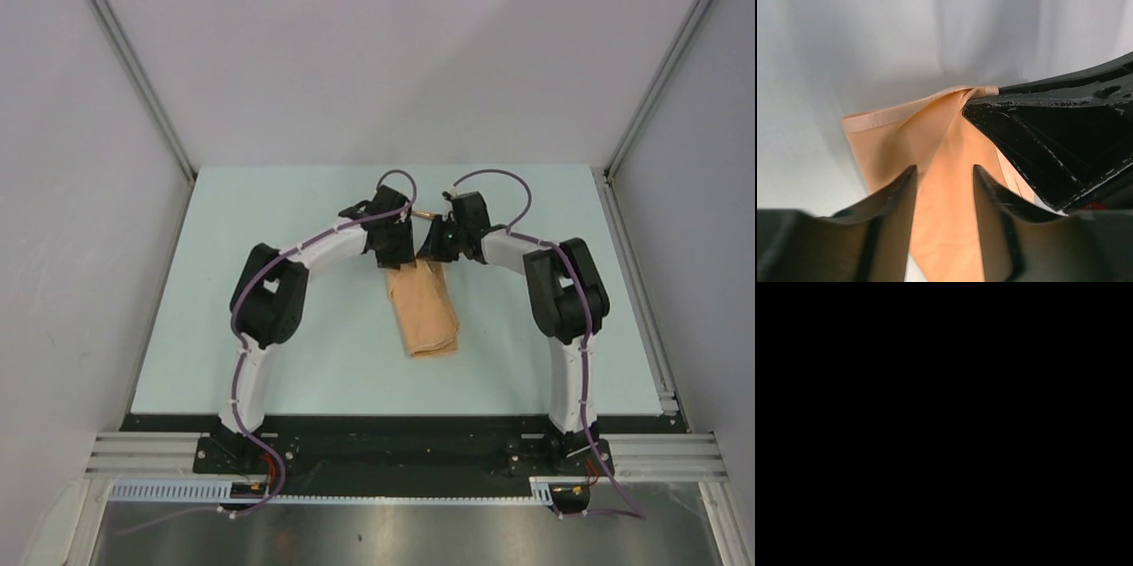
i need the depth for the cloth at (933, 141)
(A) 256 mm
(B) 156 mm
(B)
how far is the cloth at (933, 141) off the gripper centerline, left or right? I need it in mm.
7 mm to the left.
